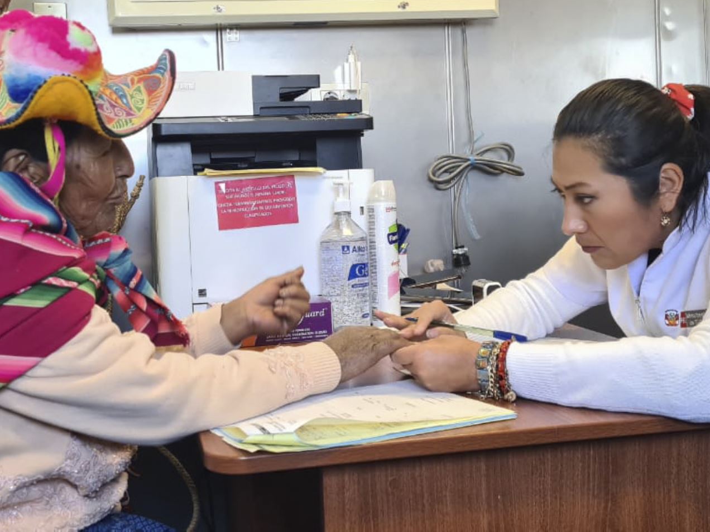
- Could you estimate how far the white printer is from the camera, in feet?
- 6 feet
- Which object, the yellow paper form seen at (358, 419) or the hand sanitizer bottle, has the longer longest side?
- The yellow paper form
- Given the hand sanitizer bottle and the yellow paper form seen at (358, 419), return the one farther from the camera.
- The hand sanitizer bottle
